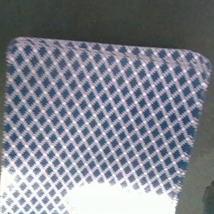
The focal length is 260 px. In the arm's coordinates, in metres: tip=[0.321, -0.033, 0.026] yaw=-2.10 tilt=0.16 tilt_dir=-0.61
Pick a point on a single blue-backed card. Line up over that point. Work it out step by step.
Single blue-backed card: pixel (99, 146)
Going straight down, the gripper lands at: (84, 195)
Offset right in the image ~ 0.006 m
Offset up in the image ~ 0.020 m
Image right, in the arm's axes = (cos(yaw), sin(yaw)) = (cos(-2.10), sin(-2.10)) = (-0.505, -0.863)
Image up, in the arm's axes = (-sin(yaw), cos(yaw)) = (0.863, -0.505)
Move = offset right * image right + offset up * image up = 0.006 * (-0.505, -0.863) + 0.020 * (0.863, -0.505) = (0.014, -0.015) m
Goal = tip + move = (0.321, -0.033) + (0.014, -0.015) = (0.335, -0.048) m
Distance to move = sqrt(0.014**2 + (-0.015)**2) = 0.021 m
Lined up already (within 0.02 m)? 0.021 >= 0.02, so no
